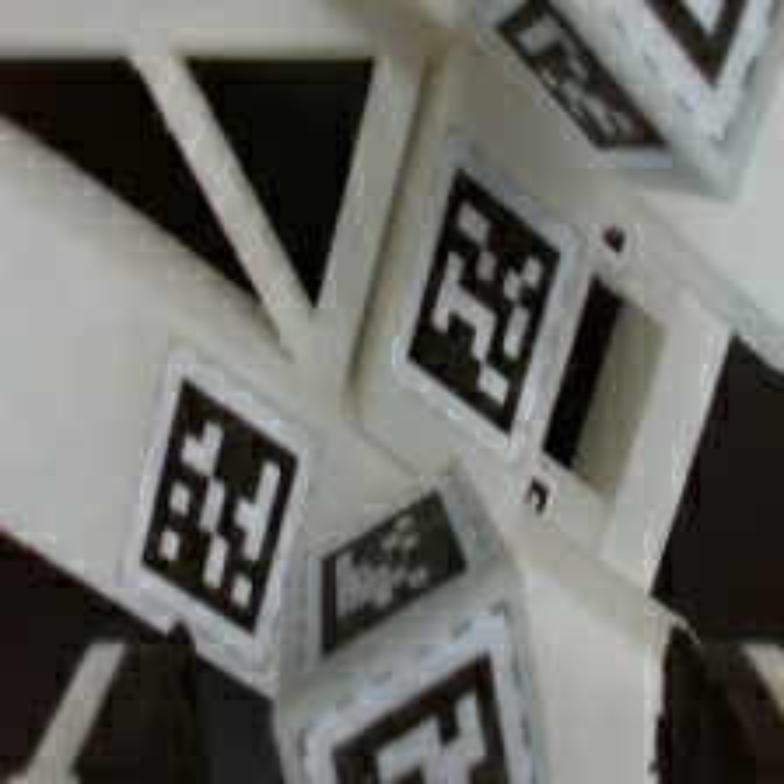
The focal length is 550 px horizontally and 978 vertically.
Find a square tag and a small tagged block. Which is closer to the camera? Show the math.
Square tag: pixel (225, 474), depth: about 9.2 cm
Small tagged block: pixel (407, 649), depth: about 6.7 cm
Comparison: 6.7 < 9.2
Answer: small tagged block
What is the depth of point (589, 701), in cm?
10.4
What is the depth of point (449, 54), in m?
0.088
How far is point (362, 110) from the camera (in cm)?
17.9
